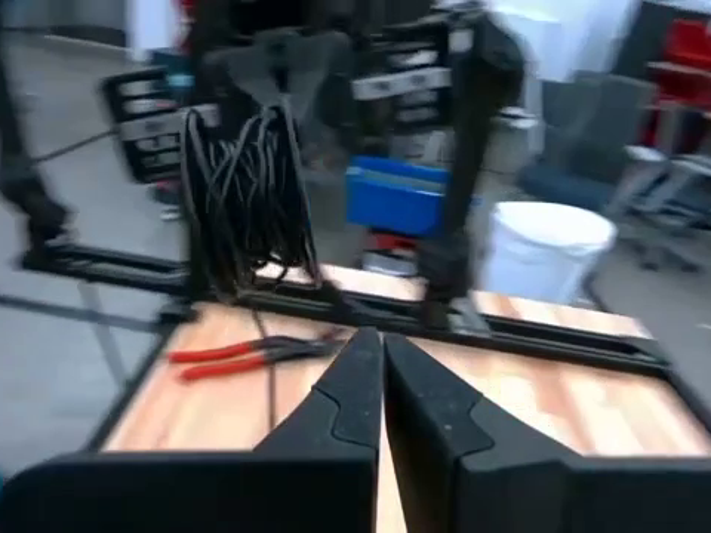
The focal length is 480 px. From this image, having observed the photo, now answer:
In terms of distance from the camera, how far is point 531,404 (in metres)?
0.64

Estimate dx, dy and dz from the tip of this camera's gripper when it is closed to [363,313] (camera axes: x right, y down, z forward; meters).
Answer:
(0.005, 0.051, 0.610)

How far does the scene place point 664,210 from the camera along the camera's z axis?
334.4cm

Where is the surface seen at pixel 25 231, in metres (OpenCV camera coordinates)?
(-0.486, -0.051, 0.683)

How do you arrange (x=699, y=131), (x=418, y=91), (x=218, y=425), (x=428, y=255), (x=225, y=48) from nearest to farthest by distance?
(x=225, y=48)
(x=418, y=91)
(x=218, y=425)
(x=428, y=255)
(x=699, y=131)

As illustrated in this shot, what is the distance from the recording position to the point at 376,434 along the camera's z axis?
63mm

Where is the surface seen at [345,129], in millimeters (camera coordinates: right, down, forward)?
(-5, -70, 244)

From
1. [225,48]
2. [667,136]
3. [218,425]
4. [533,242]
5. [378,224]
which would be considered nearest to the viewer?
[225,48]

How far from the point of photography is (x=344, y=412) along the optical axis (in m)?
0.07

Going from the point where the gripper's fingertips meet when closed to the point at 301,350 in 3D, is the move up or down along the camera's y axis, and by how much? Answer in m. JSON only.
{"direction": "down", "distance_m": 0.093}

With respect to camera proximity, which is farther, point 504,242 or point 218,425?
point 504,242

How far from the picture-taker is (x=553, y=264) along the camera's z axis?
181.3 cm

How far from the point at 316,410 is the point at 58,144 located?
400.1cm

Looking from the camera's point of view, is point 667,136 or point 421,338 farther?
point 667,136

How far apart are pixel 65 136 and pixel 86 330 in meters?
2.46

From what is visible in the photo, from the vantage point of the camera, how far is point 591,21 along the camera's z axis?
14.513 feet

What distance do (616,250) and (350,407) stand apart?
3.94m

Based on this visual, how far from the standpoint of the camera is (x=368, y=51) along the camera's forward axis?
0.24 m

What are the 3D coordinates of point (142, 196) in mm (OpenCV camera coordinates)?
(-1295, -428, 2861)

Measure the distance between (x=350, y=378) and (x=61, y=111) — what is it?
485.1cm

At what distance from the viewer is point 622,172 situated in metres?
2.77

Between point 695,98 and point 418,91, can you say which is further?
point 695,98

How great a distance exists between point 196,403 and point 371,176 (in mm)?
1781

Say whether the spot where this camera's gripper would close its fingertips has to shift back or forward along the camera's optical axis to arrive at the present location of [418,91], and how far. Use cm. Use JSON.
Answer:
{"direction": "forward", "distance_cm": 14.4}

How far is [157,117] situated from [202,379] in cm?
40.5

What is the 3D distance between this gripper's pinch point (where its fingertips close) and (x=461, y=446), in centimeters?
5.0

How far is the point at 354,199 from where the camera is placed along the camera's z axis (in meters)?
2.17
